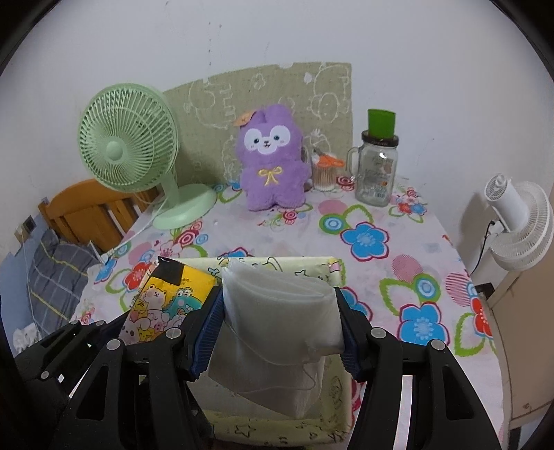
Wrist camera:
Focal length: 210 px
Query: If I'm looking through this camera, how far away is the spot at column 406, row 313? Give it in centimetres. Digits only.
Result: 22.2
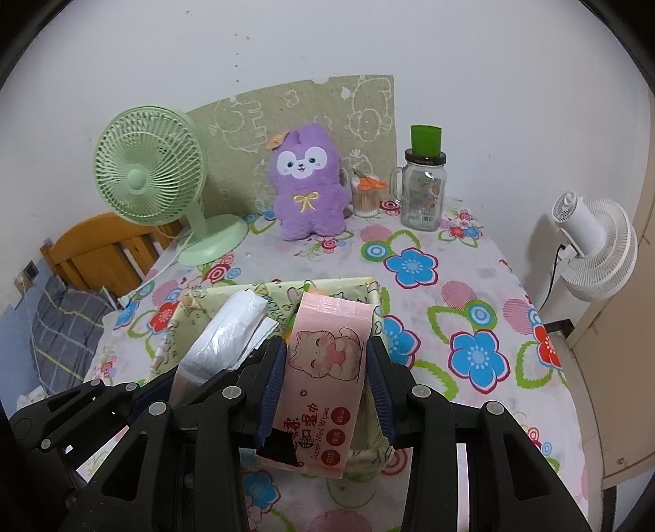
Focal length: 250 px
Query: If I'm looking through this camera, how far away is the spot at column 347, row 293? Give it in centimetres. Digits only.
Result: 22.8
